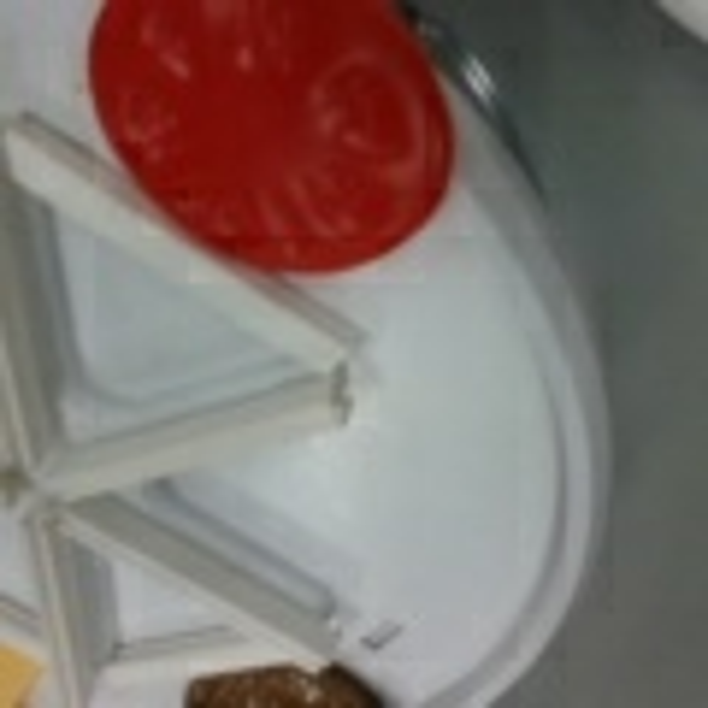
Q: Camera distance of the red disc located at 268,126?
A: 15.9 cm.
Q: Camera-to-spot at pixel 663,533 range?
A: 30.8 cm.
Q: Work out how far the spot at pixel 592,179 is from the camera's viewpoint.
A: 25.8 cm.
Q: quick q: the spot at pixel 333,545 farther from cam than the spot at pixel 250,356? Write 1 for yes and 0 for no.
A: 1
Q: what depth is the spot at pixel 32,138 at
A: 17.9 cm.
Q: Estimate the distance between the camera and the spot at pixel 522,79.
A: 24.6 cm.
